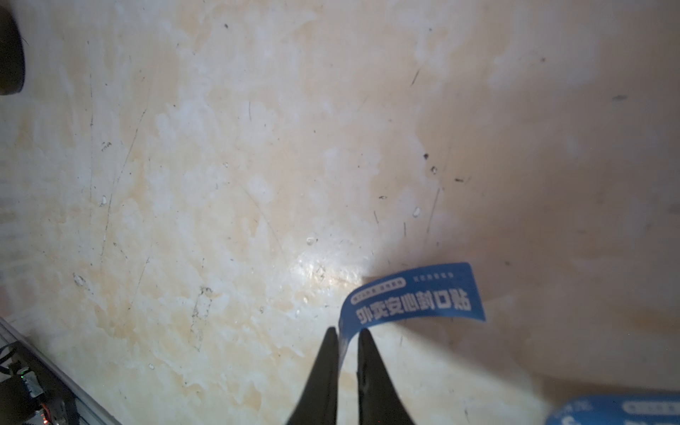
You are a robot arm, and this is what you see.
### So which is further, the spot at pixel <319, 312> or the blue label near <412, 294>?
the spot at pixel <319, 312>

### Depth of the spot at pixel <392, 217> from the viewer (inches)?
4.1 inches

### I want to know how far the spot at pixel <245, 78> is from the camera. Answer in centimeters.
12.2 centimeters

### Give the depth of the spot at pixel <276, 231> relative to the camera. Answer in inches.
5.1 inches

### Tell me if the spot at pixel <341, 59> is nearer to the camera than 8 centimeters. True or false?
false

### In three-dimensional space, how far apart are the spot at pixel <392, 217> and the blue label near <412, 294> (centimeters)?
3.2 centimeters

